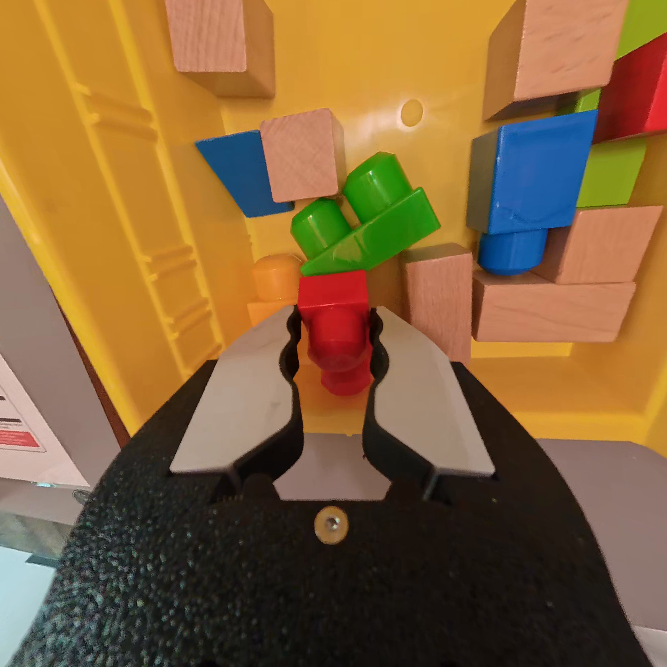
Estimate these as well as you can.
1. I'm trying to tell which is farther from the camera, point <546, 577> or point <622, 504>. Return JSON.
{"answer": "point <622, 504>"}
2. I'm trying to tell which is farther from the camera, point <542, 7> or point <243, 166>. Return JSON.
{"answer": "point <243, 166>"}
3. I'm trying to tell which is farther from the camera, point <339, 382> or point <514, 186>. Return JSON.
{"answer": "point <339, 382>"}
